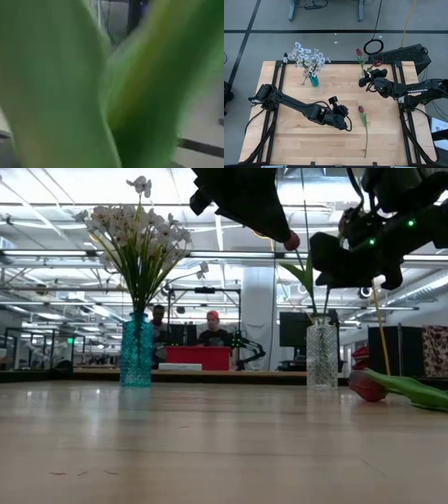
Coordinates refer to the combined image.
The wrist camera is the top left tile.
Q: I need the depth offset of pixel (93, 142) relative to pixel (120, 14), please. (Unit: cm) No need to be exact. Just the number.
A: -270
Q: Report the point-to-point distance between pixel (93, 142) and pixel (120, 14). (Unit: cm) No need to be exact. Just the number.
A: 276
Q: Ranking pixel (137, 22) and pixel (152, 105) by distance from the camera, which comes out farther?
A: pixel (137, 22)
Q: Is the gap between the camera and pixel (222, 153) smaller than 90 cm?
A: No.
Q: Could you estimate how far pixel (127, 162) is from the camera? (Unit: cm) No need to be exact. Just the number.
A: 8
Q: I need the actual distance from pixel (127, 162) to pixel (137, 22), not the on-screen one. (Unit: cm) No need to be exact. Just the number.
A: 237
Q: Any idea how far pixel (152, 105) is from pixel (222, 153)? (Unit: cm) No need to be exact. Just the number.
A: 174
